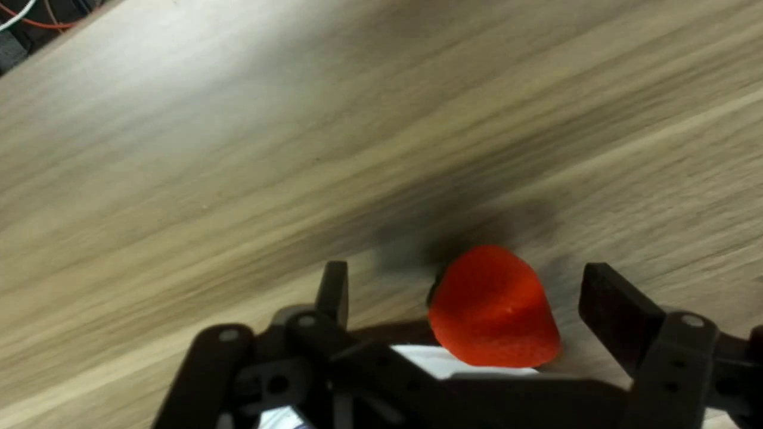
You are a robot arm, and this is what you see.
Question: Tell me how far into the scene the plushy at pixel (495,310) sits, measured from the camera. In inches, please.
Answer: 5.7 inches

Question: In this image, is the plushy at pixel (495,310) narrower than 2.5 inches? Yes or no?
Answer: yes

